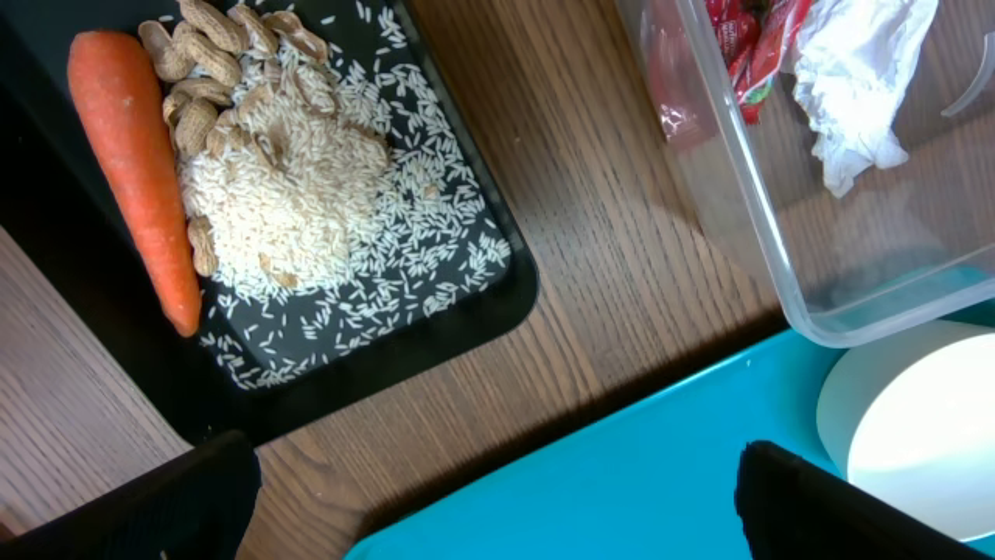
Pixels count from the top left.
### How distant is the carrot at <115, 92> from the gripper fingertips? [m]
0.214 m

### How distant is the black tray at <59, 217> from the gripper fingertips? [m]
0.243 m

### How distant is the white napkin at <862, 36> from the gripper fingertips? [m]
0.226 m

